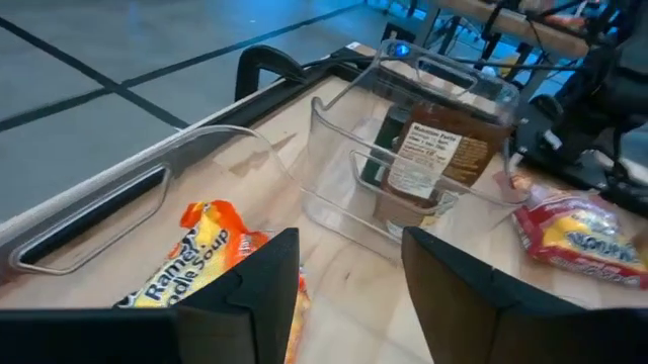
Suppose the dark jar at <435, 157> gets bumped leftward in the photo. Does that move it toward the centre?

yes

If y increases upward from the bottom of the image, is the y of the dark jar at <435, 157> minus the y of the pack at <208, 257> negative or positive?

positive

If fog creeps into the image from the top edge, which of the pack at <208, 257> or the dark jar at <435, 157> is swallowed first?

the dark jar

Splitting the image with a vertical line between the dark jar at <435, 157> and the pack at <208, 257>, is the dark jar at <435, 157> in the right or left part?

right

